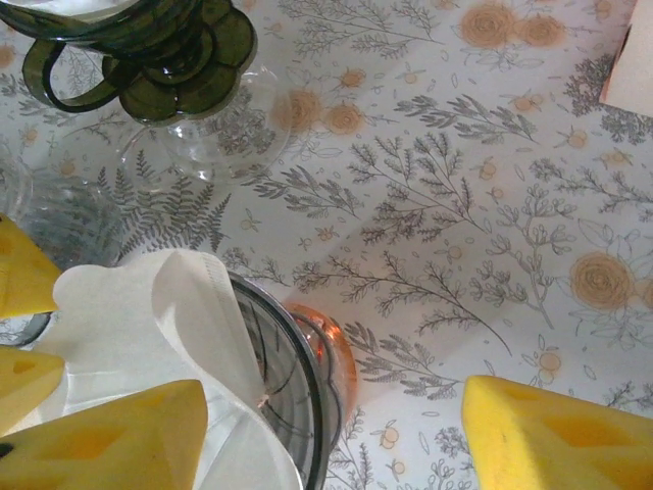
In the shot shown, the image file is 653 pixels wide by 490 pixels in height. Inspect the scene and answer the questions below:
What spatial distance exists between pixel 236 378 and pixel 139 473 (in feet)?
0.214

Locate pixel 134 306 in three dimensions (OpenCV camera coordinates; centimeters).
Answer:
(-6.2, 2.0, 12.5)

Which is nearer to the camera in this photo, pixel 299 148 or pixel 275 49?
pixel 299 148

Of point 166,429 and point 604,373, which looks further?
point 604,373

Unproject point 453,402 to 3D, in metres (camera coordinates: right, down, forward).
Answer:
(0.083, 0.105, 0.264)

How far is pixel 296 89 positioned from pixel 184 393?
0.996ft

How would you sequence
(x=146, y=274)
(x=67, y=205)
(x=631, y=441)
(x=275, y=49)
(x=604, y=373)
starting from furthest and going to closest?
(x=275, y=49)
(x=67, y=205)
(x=604, y=373)
(x=146, y=274)
(x=631, y=441)

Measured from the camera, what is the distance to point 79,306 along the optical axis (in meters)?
0.125

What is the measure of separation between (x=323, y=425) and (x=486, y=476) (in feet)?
0.172

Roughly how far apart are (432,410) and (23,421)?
0.223 meters

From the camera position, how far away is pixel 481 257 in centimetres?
28.3

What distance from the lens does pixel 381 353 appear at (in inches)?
10.94

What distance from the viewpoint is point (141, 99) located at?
23.5cm

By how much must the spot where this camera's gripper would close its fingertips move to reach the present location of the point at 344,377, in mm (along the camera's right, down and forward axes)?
(9, 56, 183)

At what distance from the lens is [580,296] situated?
0.268 m

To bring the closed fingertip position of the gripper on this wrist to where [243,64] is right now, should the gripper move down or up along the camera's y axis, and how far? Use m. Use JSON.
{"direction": "up", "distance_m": 0.141}

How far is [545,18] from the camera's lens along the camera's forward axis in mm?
319

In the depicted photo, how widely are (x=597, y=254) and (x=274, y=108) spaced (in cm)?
26.9

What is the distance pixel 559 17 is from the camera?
31.8cm

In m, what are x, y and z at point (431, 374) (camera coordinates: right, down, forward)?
(0.069, 0.088, 0.270)

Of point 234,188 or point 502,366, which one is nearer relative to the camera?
point 502,366

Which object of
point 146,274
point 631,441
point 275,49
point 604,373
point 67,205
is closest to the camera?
point 631,441

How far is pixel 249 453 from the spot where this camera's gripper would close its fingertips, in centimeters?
5.8

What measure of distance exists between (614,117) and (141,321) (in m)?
0.340

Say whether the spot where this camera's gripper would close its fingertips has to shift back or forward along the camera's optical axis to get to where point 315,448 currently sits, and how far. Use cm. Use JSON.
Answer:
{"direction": "forward", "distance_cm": 2.9}

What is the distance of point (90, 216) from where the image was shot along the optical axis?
30.6 cm

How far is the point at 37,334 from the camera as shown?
0.297m
